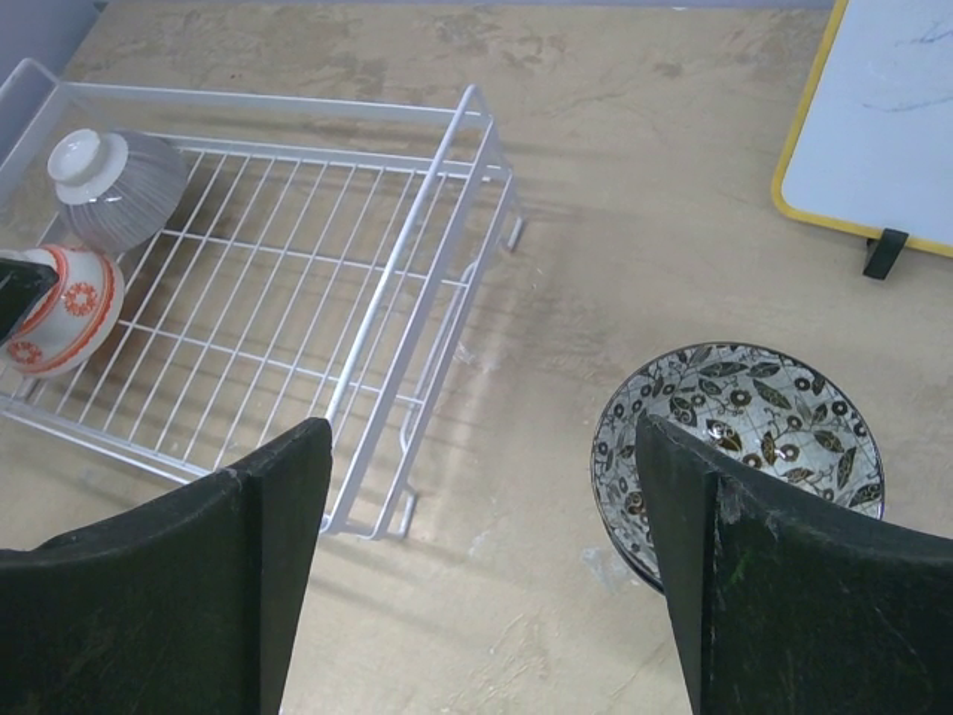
**Question:** how far forward must the claw go to be level with the orange-and-white bowl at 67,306
In meters, please. Answer in JSON.
**Answer:** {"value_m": 0.224}

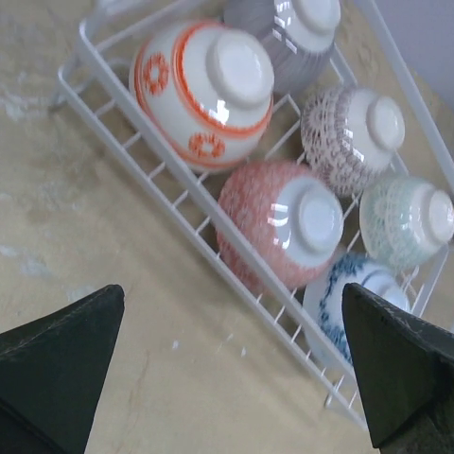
**Question:** how far forward must the claw go to be level with the orange-and-white bowl at 205,90
In meters, please. Answer in JSON.
**Answer:** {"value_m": 0.141}

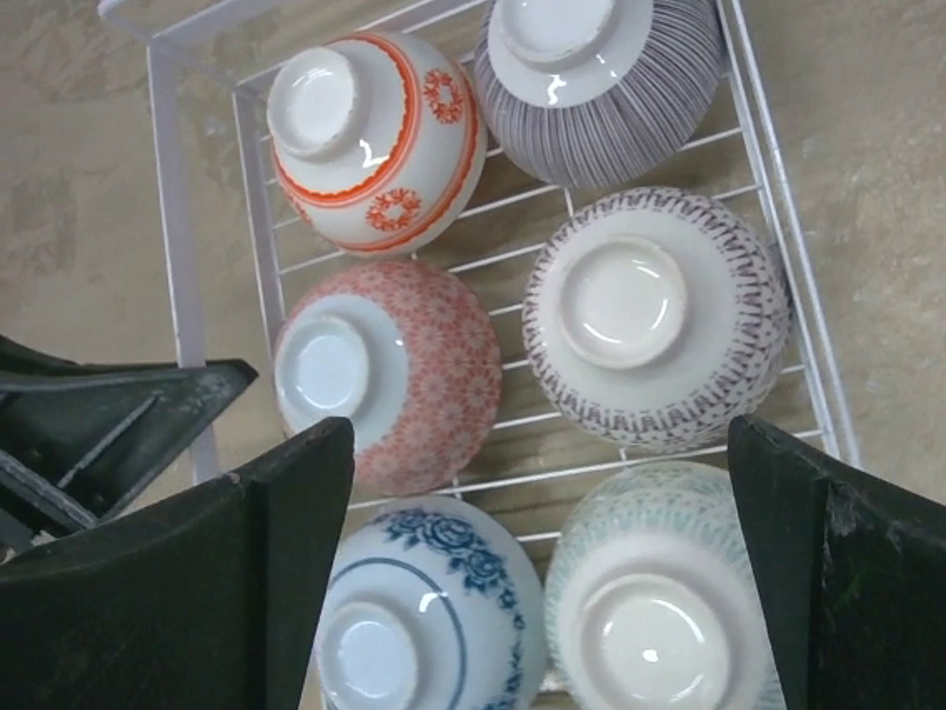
**Question:** how far forward must the claw go to be level with the purple-patterned bowl at 655,315
In meters, please. Answer in JSON.
**Answer:** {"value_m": 0.071}

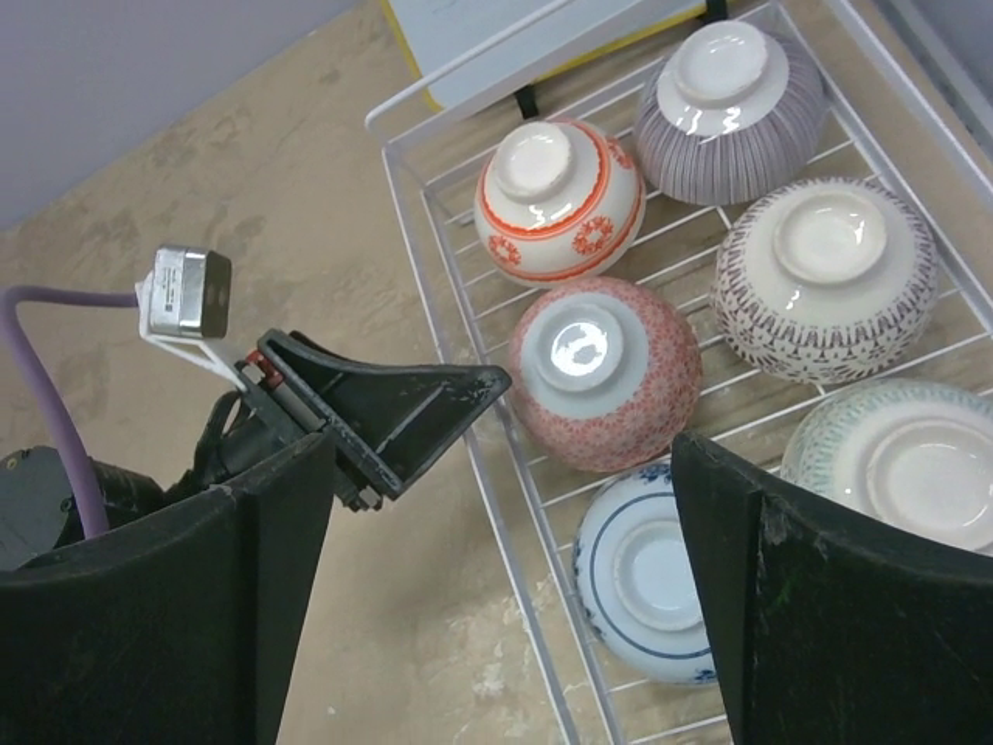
**Question:** how far forward must the claw go to be level with the green-patterned bowl at 900,467
In meters, please. Answer in JSON.
**Answer:** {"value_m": 0.047}

